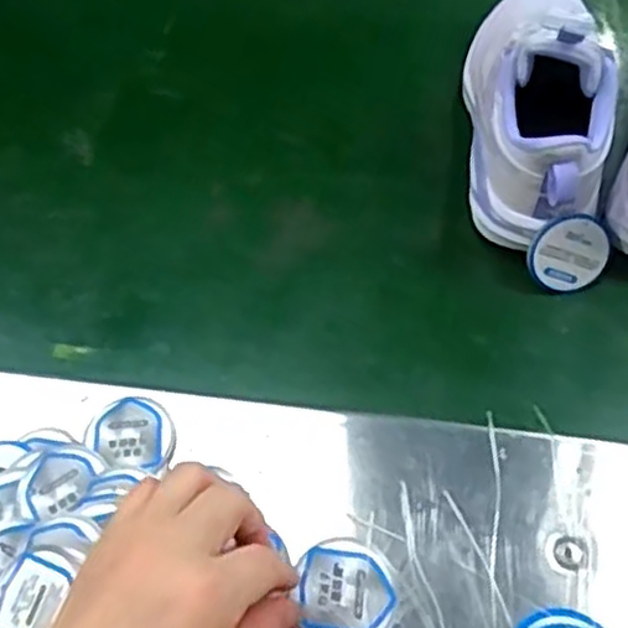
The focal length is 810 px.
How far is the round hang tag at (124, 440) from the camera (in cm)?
43.2
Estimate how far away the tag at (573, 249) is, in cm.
47.7
